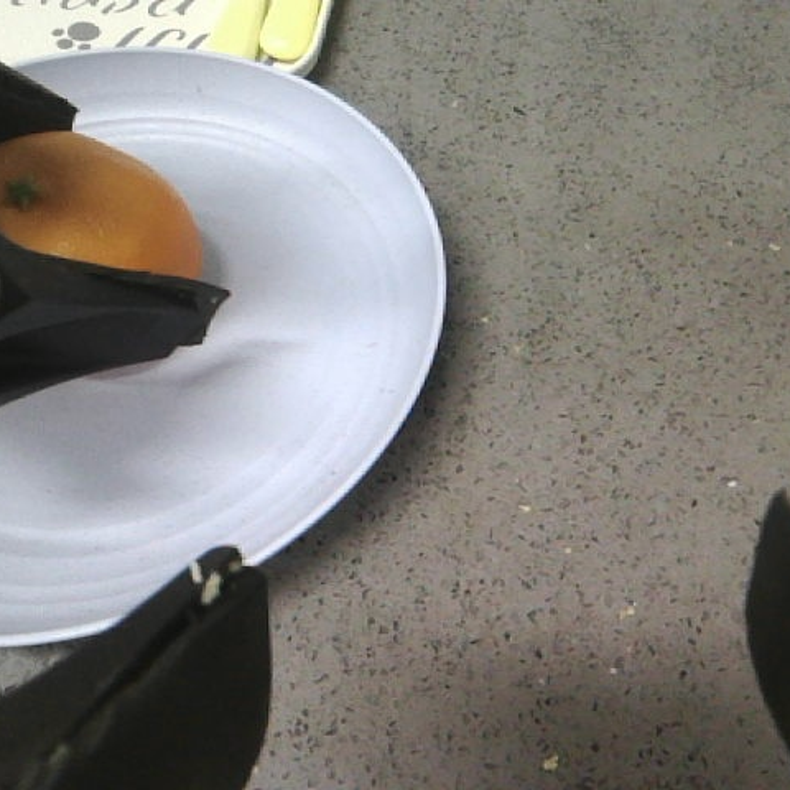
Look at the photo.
Of the left or right border of the picture, which does the plate at pixel (106,478) sit away from? -> right
Poking the orange at pixel (69,196) so it moves away from the image's vertical centre line: right or left side? -> right
